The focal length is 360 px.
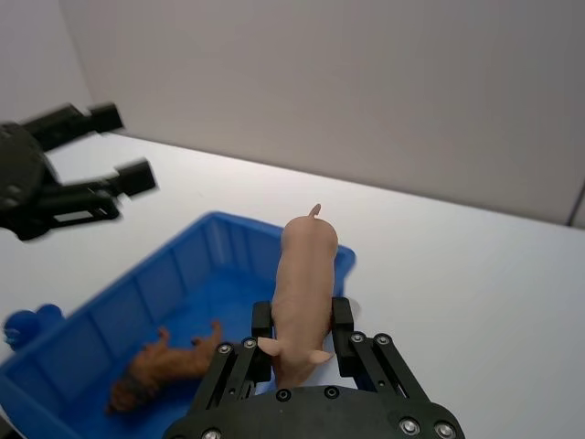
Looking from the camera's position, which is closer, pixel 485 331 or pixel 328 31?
pixel 485 331

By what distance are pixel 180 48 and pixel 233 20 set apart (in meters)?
0.13

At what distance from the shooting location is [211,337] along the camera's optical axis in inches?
12.92

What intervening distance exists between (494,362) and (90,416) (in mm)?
338

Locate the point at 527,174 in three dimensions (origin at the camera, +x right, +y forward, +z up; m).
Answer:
(0.299, 0.451, 0.058)

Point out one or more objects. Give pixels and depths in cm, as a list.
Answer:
- blue box (118, 301): 31.2 cm
- pale pink pig doll (303, 283): 15.8 cm
- reddish-brown doll (165, 368): 28.5 cm

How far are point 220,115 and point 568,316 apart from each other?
0.58 m

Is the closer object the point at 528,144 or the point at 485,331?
the point at 485,331

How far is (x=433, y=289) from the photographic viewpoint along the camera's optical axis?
0.38 metres

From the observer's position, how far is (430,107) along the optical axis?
47.1 cm

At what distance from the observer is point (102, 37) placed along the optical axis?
70.6cm

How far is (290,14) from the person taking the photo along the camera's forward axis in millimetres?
500

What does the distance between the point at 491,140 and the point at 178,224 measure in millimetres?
436

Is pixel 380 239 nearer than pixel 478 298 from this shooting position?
No

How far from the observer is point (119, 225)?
528mm

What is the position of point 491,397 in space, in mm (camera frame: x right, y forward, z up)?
(159, 284, -141)

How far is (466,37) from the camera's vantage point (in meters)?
0.41

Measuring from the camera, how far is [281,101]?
578 mm
